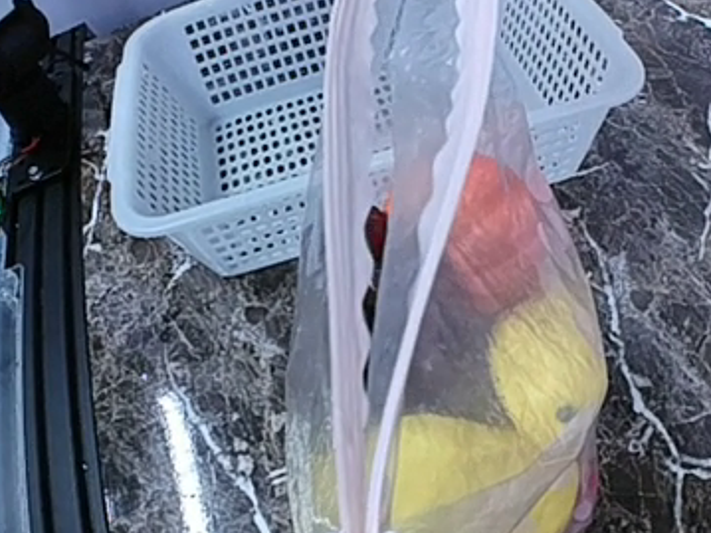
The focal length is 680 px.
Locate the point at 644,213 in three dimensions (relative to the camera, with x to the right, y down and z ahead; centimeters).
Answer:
(20.6, -3.9, 45.4)

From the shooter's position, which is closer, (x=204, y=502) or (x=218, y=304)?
(x=204, y=502)

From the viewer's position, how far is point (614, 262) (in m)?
0.43

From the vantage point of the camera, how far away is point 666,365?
380mm

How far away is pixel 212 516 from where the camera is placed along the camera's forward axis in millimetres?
378

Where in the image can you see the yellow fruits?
(436, 474)

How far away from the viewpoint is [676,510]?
12.88 inches

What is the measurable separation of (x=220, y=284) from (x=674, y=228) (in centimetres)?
32.6

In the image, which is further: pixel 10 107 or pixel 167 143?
pixel 10 107

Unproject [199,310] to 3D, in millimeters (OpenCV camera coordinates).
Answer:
(-111, 31, 474)

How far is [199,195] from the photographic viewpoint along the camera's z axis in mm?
517

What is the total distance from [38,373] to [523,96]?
446 mm

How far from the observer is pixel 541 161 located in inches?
17.33

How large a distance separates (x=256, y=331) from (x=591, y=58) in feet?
0.98

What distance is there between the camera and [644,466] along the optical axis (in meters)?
0.35

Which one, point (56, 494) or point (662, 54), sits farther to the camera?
point (662, 54)

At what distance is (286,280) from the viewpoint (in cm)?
47.6

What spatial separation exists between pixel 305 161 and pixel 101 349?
219mm
